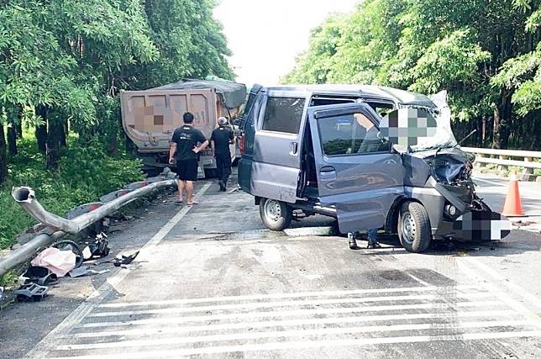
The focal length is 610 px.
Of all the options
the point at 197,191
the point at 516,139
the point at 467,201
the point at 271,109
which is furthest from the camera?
the point at 516,139

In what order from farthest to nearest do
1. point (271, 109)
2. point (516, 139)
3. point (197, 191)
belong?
point (516, 139)
point (197, 191)
point (271, 109)

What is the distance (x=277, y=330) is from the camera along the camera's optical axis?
5016mm

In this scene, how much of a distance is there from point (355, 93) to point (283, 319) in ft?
14.5

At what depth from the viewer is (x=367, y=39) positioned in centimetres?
3092

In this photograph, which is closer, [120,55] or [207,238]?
[207,238]

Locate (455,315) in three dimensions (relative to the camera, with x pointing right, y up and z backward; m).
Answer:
(1.63, -1.20, -5.33)

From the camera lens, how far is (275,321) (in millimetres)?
5246

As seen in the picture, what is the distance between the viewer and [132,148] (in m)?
19.2

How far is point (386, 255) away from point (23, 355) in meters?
4.67

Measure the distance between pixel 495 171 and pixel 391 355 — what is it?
713 inches

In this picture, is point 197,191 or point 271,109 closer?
point 271,109

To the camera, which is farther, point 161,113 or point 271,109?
point 161,113

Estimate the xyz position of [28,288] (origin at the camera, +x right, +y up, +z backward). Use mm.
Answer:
(-2504, -1132, -6277)

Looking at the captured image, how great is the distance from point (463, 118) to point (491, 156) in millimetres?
1834

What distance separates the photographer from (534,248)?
8039 mm

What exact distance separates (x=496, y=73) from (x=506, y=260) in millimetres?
18160

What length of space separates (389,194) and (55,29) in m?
6.34

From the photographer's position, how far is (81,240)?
8.99 meters

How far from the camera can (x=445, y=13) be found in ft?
73.5

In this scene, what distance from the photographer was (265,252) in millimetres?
8039

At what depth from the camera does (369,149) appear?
8.16m

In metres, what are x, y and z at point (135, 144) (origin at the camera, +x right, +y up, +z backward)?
(-3.73, 0.98, -16.75)
